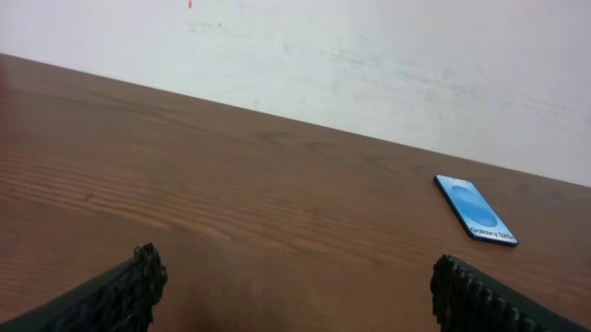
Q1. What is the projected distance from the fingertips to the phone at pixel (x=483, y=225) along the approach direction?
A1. About 284 millimetres, forward only.

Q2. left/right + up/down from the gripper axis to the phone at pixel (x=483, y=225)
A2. It's 272 millimetres right and 198 millimetres down in the gripper's frame.

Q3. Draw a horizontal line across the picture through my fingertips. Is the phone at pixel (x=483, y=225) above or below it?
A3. In the picture, the phone at pixel (x=483, y=225) is above the fingertips.

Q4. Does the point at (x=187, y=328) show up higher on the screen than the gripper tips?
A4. No.

